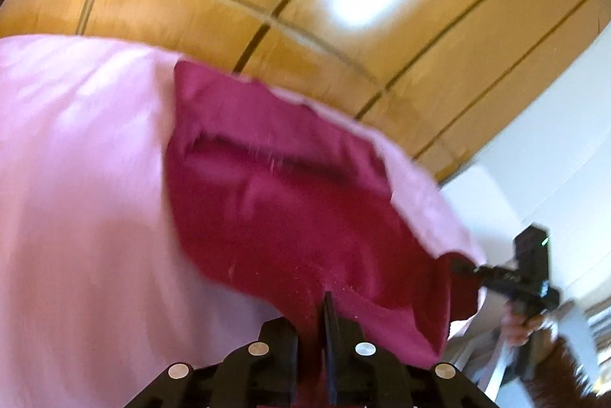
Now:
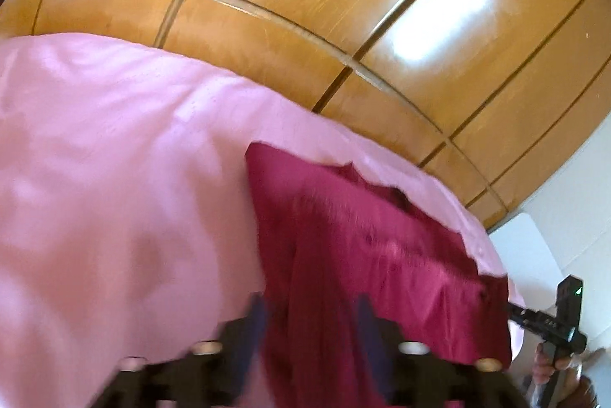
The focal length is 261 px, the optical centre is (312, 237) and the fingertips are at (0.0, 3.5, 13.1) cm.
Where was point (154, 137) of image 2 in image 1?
[54, 118]
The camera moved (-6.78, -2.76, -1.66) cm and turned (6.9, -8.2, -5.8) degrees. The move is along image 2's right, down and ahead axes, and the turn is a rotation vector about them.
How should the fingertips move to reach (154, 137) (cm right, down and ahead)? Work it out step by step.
Match in image 1: (54, 118)
Lens distortion: too large to triangulate
Estimated depth ≈ 20.0 cm
Right of the camera ≈ -15.0 cm
Down from the camera ≈ -9.4 cm
Offset = (right, down, depth) − fingertips = (-15.0, -9.4, 20.0) − (0.0, 3.5, 13.1) = (-15.0, -12.9, 6.9) cm
Between the fingers? no
